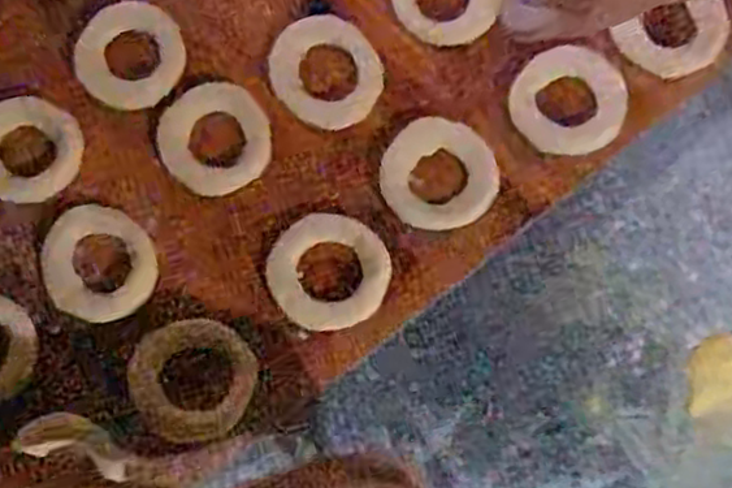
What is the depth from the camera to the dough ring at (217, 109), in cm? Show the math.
Edges: (155, 140), (271, 140)
Real span across the view ≈ 7.5 cm
Span in the image = 271 - 155 = 116 px
Focal length ≈ 890 px
Distance from the camera = focal length * real span / span in the image = 890 * 7.5 / 116 = 57.5 cm
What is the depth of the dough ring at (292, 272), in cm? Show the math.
Edges: (264, 272), (392, 272)
Real span across the view ≈ 7.9 cm
Span in the image = 392 - 264 = 128 px
Distance from the camera = focal length * real span / span in the image = 890 * 7.9 / 128 = 54.9 cm
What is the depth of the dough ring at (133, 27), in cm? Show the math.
Edges: (73, 56), (186, 56)
Real span across the view ≈ 7.5 cm
Span in the image = 186 - 73 = 113 px
Distance from the camera = focal length * real span / span in the image = 890 * 7.5 / 113 = 59.1 cm
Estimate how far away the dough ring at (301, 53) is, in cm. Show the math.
Edges: (267, 72), (384, 72)
Real span across the view ≈ 7.7 cm
Span in the image = 384 - 267 = 117 px
Distance from the camera = focal length * real span / span in the image = 890 * 7.7 / 117 = 58.6 cm
